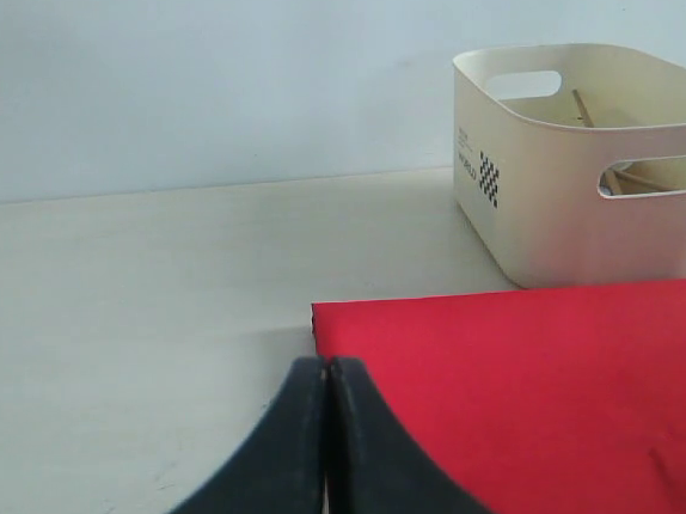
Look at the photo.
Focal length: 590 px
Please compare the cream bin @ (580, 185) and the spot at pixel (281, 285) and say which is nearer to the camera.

cream bin @ (580, 185)

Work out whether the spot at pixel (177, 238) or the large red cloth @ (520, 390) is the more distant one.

spot at pixel (177, 238)

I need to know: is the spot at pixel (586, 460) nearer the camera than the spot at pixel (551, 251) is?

Yes.

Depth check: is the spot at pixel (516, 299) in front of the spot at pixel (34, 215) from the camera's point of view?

Yes.

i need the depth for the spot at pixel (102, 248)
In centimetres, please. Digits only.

55.3

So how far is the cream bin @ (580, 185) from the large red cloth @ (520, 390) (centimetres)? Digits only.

15.0

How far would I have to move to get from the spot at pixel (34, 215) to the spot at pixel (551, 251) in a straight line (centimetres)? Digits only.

51.2

